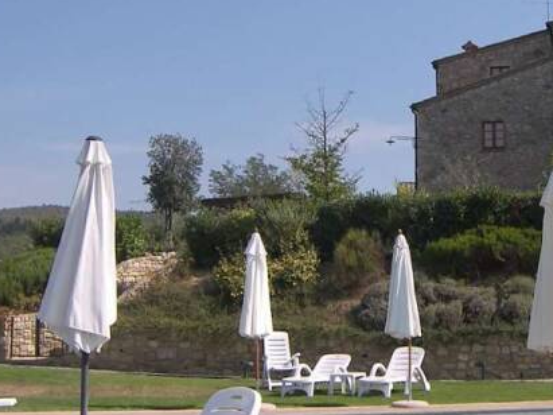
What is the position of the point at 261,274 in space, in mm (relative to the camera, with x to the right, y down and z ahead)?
(-225, 1126, 18597)

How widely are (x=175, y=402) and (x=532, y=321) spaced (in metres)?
9.09

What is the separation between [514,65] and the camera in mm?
40372

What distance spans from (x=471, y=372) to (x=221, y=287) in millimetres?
7407

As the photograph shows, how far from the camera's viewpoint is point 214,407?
24.9 ft

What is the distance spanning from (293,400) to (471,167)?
1887 centimetres

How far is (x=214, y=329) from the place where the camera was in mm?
24430

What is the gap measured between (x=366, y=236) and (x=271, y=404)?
11.4 m

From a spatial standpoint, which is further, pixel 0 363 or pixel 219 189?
pixel 219 189

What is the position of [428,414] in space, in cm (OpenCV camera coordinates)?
(220, 299, 1554)

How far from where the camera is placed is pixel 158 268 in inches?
1201

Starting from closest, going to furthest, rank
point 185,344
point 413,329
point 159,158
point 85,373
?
1. point 85,373
2. point 413,329
3. point 185,344
4. point 159,158

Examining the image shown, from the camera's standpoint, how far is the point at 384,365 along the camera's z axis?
21669mm

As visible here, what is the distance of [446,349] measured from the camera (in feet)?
72.9

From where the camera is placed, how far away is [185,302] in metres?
26.6

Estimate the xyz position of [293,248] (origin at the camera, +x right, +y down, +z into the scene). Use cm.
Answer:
(47, 104, 2778)

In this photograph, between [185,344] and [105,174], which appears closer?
[105,174]

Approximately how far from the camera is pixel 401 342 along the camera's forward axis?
74.2 ft

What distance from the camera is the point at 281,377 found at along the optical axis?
68.9 feet

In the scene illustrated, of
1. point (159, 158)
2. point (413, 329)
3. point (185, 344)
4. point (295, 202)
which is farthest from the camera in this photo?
point (159, 158)

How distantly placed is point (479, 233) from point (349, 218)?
155 inches

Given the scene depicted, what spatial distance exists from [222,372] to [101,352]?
275 cm

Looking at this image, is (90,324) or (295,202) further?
(295,202)
